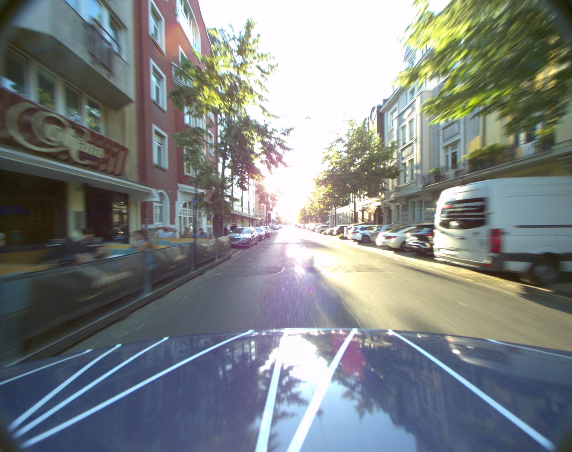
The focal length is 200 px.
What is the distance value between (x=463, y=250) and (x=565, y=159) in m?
7.94

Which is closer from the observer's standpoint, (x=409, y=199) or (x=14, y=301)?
(x=14, y=301)

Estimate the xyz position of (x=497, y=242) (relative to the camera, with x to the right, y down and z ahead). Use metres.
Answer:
(4.90, 0.32, 4.67)

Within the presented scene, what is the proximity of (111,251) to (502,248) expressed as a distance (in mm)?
9144

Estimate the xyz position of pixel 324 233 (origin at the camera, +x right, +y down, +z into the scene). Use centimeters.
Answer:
(583, 83, 3136)

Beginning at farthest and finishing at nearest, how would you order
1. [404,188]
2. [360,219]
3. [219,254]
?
1. [360,219]
2. [404,188]
3. [219,254]

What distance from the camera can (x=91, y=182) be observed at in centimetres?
655

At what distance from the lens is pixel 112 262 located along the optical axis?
458 centimetres

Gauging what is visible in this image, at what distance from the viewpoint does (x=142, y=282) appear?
3.80 metres

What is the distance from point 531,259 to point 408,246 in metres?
4.82

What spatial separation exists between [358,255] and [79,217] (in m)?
12.2

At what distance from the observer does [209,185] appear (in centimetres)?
848

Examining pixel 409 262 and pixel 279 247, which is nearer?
pixel 409 262

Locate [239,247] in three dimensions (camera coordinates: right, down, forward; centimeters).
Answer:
(-349, 144, 1468)

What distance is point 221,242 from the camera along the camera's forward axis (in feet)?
27.3

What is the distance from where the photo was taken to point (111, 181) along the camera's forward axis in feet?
23.7

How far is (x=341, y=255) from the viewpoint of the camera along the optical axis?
36.5ft

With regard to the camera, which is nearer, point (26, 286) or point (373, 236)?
point (26, 286)

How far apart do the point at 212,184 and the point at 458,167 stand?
50.6 ft

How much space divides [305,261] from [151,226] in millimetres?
8706

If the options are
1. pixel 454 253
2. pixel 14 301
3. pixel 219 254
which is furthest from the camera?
pixel 219 254

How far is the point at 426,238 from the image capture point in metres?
8.50

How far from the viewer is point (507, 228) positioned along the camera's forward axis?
4.62m
